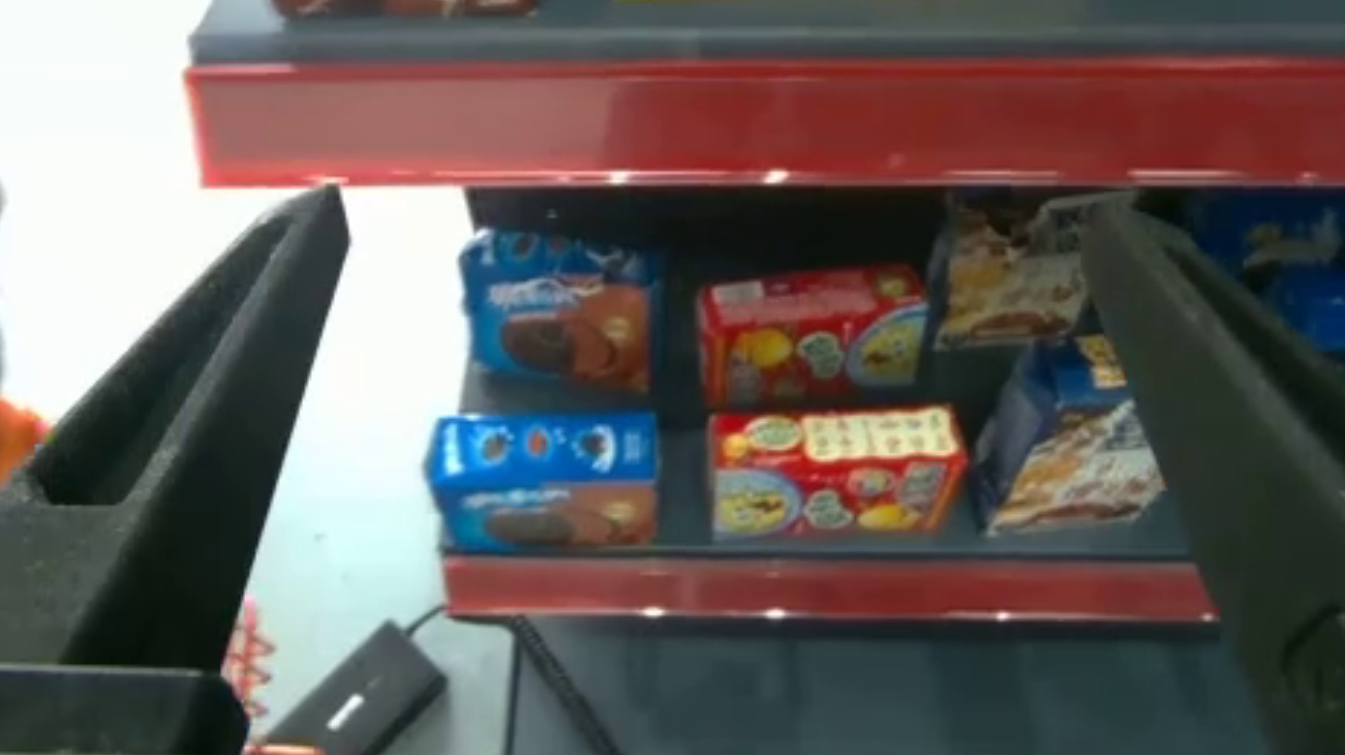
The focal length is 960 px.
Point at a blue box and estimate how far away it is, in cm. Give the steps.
Position in the image: (544, 477)
Endpoints: (431, 484), (655, 480)
Span in the image = √((655 − 431)² + (484 − 480)²) = 224 px
Physical span ≈ 12.3 cm
Depth = focal length × physical span ÷ span in the image = 960 × 12.3 ÷ 224 = 52.7 cm
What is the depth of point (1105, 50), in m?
0.282
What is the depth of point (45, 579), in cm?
7.2
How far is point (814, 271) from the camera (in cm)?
62.0
